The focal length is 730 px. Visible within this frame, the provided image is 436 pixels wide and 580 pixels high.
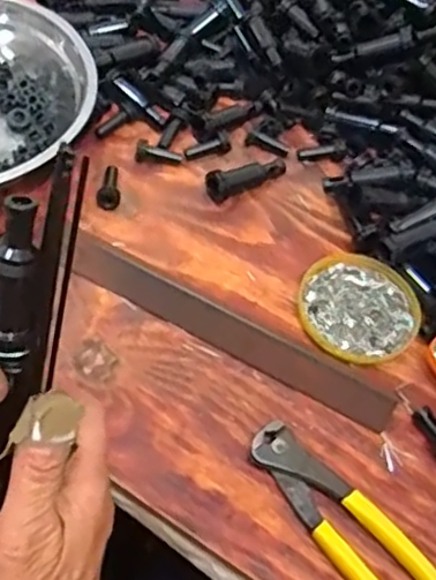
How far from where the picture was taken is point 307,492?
455mm

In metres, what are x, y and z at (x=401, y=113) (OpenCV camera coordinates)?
(0.150, -0.146, 0.605)

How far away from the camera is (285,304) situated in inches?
20.82

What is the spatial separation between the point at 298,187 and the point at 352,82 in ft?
0.344

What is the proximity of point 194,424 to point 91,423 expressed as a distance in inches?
5.37

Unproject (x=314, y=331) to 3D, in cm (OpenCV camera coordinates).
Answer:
(6.6, 2.8, 51.6)

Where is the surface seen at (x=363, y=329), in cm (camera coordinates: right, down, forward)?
(10.1, 2.7, 52.3)

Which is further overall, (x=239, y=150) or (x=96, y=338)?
(x=239, y=150)

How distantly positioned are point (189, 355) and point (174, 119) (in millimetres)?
213

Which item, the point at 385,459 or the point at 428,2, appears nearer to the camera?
the point at 385,459

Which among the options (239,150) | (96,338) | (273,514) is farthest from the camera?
(239,150)

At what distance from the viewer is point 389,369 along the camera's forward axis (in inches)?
20.09

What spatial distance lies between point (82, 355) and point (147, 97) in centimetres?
24.7

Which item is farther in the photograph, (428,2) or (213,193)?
(428,2)

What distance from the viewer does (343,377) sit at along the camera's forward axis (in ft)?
1.607

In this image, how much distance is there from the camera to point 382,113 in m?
0.605

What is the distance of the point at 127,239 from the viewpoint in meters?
0.540

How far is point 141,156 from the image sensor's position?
582mm

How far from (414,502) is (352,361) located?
0.315ft

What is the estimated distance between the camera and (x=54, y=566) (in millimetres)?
300

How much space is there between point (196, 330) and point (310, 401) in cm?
8.9

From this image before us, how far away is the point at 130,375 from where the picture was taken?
48.2cm

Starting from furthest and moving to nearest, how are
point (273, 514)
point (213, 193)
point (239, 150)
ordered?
point (239, 150)
point (213, 193)
point (273, 514)
